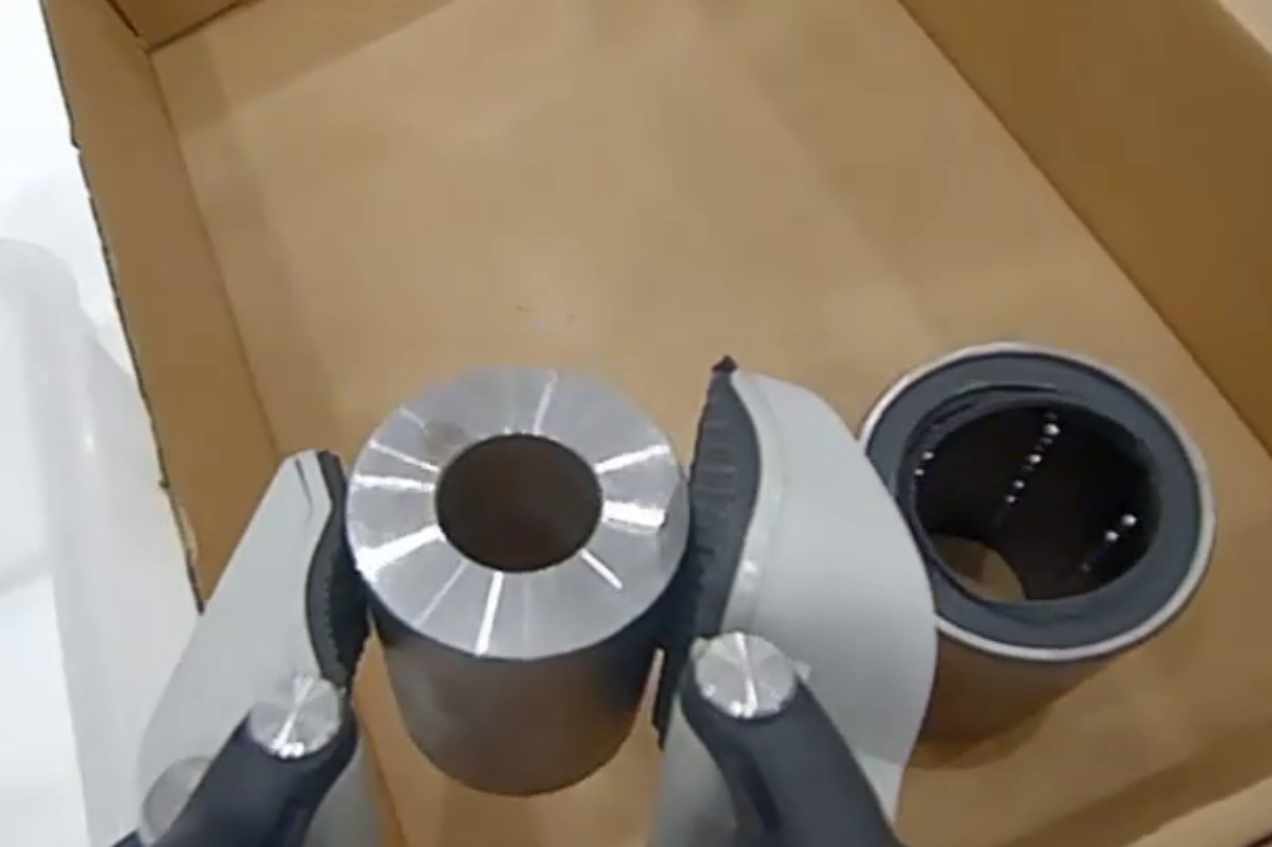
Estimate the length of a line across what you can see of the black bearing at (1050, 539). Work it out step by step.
Real size ≈ 5.1 cm
Edge pixels: (1008, 346), (1081, 677)
Size in the image = sqrt((1081 - 1008)^2 + (677 - 346)^2) = 339 px
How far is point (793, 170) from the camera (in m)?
0.253
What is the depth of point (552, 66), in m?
0.282
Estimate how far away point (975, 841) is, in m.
0.190
